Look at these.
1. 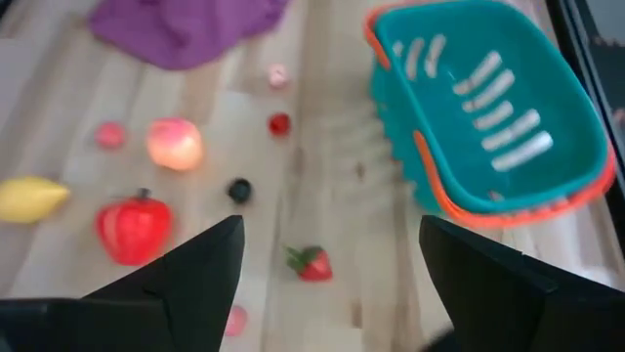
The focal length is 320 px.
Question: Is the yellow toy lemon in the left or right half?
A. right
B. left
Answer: B

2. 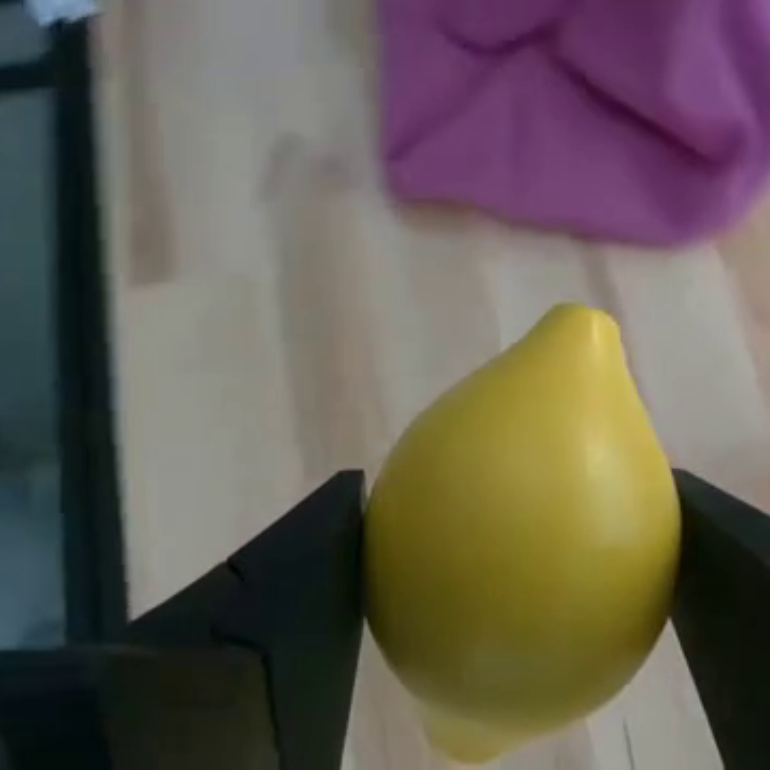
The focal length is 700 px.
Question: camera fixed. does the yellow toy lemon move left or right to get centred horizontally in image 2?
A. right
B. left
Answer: B

